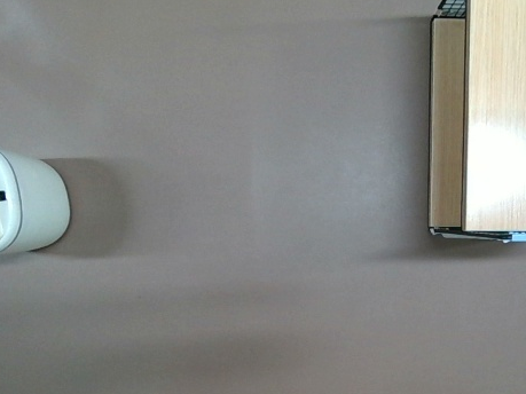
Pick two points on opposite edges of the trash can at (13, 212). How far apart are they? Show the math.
Real span ≈ 11.4 cm
Endpoints: (13, 154), (13, 251)
Span in the image = 251 − 154 = 97 px
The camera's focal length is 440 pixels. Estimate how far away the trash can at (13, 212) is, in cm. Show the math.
Depth = focal length × real span ÷ span in the image = 440 × 11.4 ÷ 97 = 51.7 cm
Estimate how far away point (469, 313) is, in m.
0.661
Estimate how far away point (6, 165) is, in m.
0.489
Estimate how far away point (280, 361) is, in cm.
65.6
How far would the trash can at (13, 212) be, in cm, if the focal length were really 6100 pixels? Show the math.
Depth = focal length × real span ÷ span in the image = 6100 × 11.4 ÷ 97 = 716.9 cm
